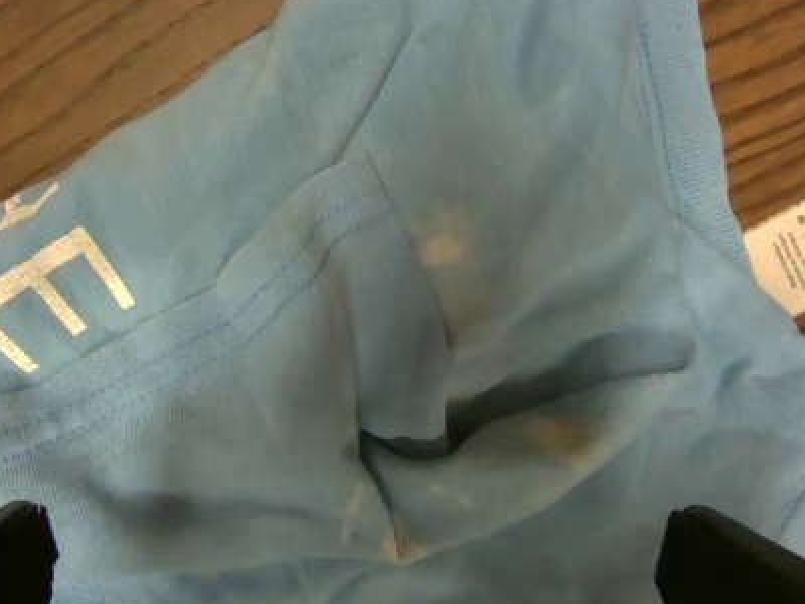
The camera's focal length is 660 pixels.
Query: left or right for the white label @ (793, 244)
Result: To grasp the white label @ (793, 244), the jaws have to slide right.
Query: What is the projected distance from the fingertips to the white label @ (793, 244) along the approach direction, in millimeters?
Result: To be level with the white label @ (793, 244), the gripper must still advance 89mm.
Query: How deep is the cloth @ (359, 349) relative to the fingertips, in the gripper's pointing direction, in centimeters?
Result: Only counting the approach direction, the cloth @ (359, 349) is forward of the fingertip plane by 6.6cm.
